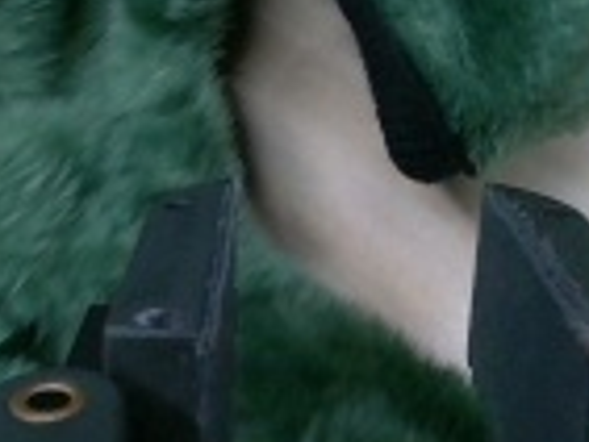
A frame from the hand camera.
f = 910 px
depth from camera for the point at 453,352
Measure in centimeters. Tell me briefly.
The camera is 13.0 cm from the point at 453,352.
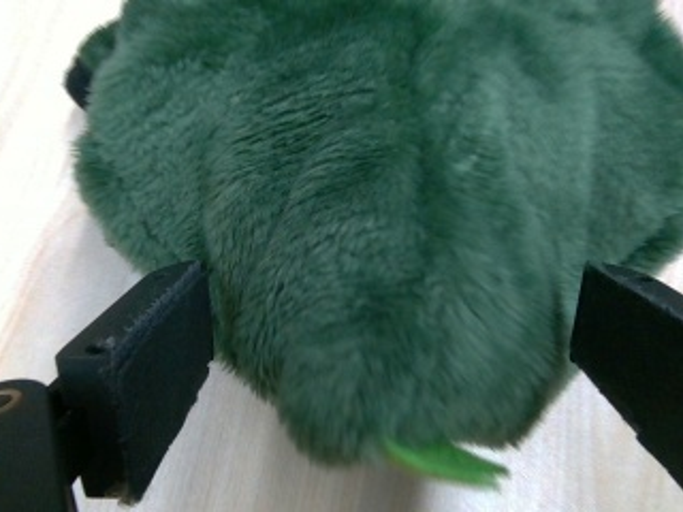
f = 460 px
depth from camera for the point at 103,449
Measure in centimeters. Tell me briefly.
The camera is 6.7 cm from the point at 103,449.
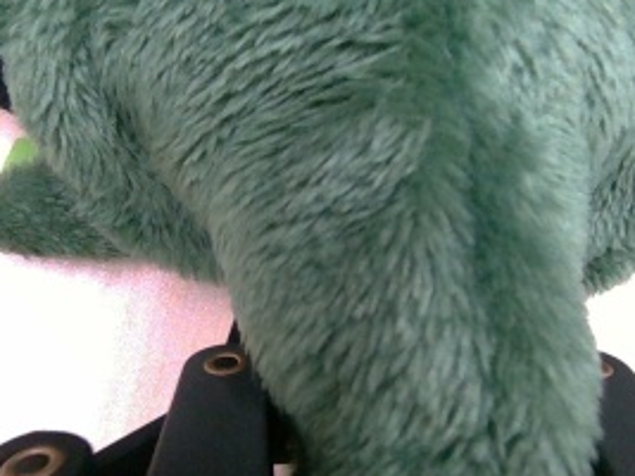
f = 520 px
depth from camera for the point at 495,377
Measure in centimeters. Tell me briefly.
The camera is 6.1 cm from the point at 495,377.
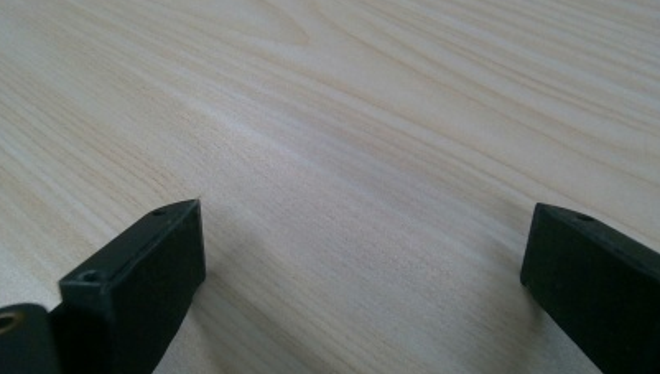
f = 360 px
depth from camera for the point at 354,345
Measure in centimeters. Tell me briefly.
The camera is 9.2 cm from the point at 354,345.
